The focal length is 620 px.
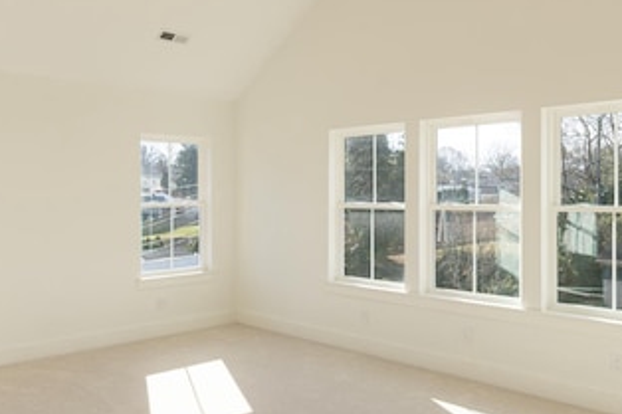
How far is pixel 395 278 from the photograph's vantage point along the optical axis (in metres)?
5.63

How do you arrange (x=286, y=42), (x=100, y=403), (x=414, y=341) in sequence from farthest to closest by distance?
(x=286, y=42) → (x=414, y=341) → (x=100, y=403)

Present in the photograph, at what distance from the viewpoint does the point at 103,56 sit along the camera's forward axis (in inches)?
211

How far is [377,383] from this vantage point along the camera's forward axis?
4.80m

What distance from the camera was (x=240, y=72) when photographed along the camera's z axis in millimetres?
6406

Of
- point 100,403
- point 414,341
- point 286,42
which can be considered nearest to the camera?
point 100,403

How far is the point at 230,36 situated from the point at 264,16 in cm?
37

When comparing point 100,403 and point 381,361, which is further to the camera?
point 381,361

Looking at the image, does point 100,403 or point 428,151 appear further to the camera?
point 428,151

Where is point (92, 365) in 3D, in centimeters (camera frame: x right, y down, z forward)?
(-185, 133, 512)

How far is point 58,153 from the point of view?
5412 millimetres

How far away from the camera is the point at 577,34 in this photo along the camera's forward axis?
4.33 m

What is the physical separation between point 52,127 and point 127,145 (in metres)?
0.77

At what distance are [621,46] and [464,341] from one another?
241 cm

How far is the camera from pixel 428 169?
210 inches

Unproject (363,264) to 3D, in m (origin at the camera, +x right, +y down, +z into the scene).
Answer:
(0.48, 0.54, 5.88)

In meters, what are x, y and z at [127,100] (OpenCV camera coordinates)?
(-1.79, -1.04, 5.88)

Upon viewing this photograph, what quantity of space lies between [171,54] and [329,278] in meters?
2.61

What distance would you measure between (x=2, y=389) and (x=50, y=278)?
116 cm

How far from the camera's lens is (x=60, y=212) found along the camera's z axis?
17.9ft

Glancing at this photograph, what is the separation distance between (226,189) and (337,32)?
2088mm

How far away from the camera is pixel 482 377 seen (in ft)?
15.9

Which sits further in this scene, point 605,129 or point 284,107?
point 284,107
